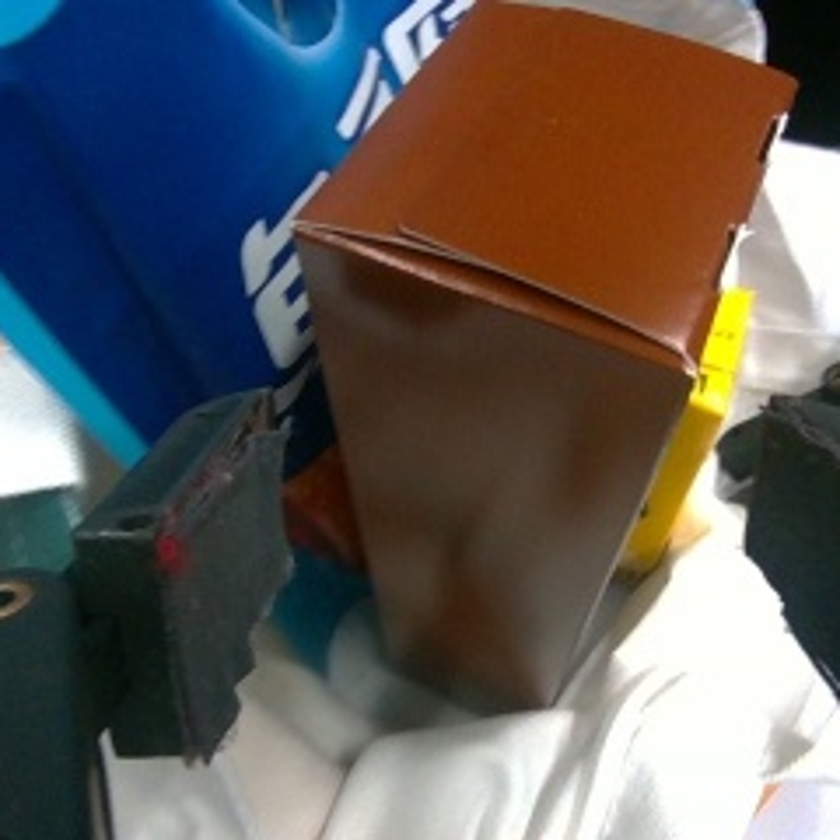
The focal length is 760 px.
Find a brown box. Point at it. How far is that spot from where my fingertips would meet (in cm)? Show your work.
Where the fingertips would meet: pixel (512, 471), depth: about 11.4 cm
Brown box: pixel (516, 229), depth: about 9.5 cm
Ahead = object depth - fingertip depth = 9.5 - 11.4 = -1.9 cm
Right of the fingertips: about -0.1 cm
Down from the fingertips: about -3.1 cm
Distance = sqrt(ahead^2 + right^2 + down^2) = sqrt((-1.9)^2 + (-0.1)^2 + (-3.1)^2) = 3.6 cm
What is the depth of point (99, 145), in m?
0.096
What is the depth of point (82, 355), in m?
0.106
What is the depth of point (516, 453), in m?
0.112
